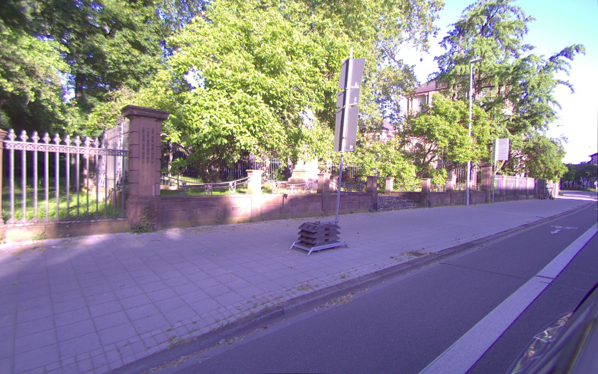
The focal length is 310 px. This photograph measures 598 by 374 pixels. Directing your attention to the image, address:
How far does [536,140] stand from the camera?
31951 mm

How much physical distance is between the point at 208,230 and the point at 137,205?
5.35ft

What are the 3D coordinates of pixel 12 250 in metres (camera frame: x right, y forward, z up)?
(-4.71, 5.16, -1.07)

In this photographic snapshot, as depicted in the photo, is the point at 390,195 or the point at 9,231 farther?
the point at 390,195

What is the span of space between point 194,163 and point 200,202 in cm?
460

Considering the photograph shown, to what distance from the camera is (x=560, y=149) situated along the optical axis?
3491 centimetres

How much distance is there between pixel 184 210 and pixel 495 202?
841 inches

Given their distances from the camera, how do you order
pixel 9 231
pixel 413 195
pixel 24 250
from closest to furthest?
pixel 24 250
pixel 9 231
pixel 413 195

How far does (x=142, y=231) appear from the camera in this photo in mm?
6868

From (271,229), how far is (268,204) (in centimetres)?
165

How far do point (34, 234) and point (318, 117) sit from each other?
9.11 m

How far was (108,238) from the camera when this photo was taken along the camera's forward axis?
6.19 meters

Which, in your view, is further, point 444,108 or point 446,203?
point 444,108

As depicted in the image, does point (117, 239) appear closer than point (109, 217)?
Yes

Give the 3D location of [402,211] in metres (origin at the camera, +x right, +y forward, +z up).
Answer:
(4.52, 13.00, -1.14)

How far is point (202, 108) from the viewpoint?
7342 mm

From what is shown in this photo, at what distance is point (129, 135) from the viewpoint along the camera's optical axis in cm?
706

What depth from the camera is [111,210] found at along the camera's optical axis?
7.75 meters

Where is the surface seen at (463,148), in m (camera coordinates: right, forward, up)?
(9.85, 18.07, 1.96)

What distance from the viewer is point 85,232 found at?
640cm

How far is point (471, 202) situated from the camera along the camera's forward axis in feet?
65.1

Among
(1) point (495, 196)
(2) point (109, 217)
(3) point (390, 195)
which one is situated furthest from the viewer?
(1) point (495, 196)

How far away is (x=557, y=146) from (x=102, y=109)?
125 feet
